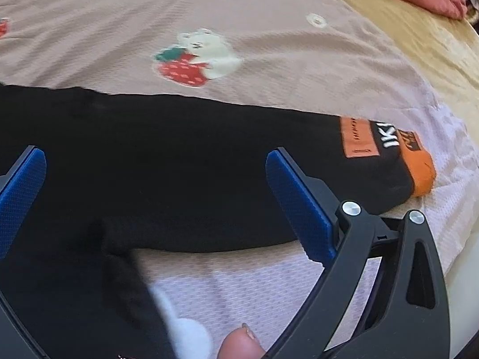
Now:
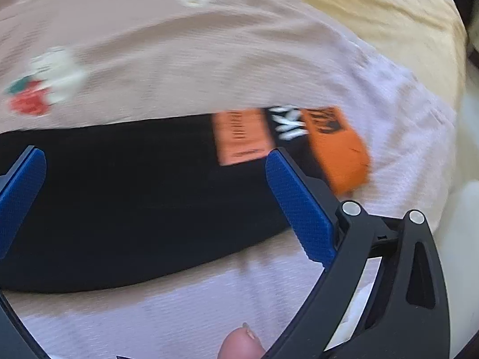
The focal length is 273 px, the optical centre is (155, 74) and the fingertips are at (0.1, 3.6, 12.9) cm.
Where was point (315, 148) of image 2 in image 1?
[404, 157]
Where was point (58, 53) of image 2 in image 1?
[209, 36]
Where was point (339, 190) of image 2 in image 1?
[414, 193]
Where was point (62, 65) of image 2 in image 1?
[215, 46]
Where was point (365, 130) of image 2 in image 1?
[432, 155]
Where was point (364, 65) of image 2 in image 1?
[435, 107]
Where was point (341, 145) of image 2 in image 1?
[420, 160]
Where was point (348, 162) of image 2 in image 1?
[423, 173]
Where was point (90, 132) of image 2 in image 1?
[247, 110]
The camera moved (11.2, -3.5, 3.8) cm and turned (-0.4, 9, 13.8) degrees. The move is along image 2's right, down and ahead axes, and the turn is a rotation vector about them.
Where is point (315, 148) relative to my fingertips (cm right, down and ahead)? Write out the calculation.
In image 1: (404, 157)
Lens distortion: too large to triangulate
Estimated depth ≈ 18.5 cm
Right of the camera ≈ 12.8 cm
Down from the camera ≈ 5.9 cm
Offset = (right, down, depth) − fingertips = (12.8, 5.9, 18.5) − (0.1, 3.6, 12.9) = (12.7, 2.3, 5.6) cm
If I closed now, would that point be between the fingertips? no
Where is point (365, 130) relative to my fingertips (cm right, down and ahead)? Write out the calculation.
In image 1: (432, 155)
Lens distortion: too large to triangulate
Estimated depth ≈ 19.7 cm
Right of the camera ≈ 19.7 cm
Down from the camera ≈ 5.3 cm
Offset = (right, down, depth) − fingertips = (19.7, 5.3, 19.7) − (0.1, 3.6, 12.9) = (19.6, 1.7, 6.8) cm
If I closed now, would that point be between the fingertips? no
